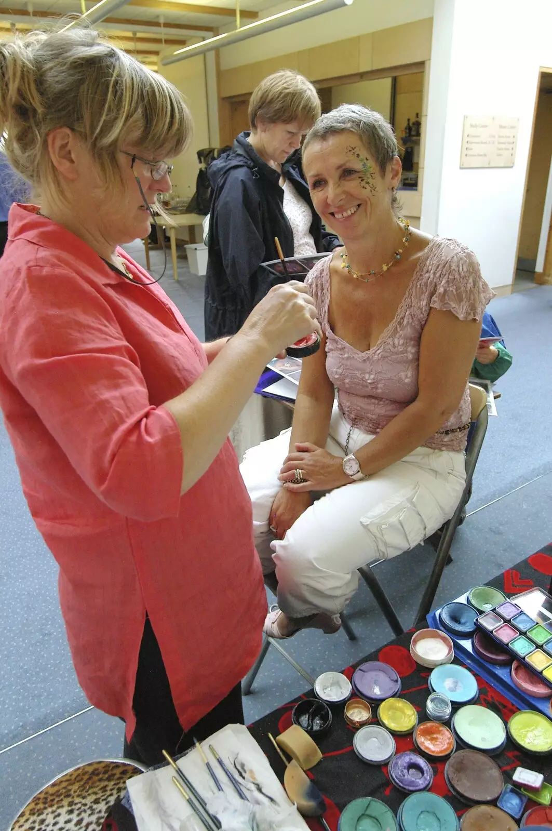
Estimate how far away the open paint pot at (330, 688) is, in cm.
90.9
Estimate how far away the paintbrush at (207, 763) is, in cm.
74.9
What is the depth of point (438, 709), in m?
0.864
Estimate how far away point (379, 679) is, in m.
0.916
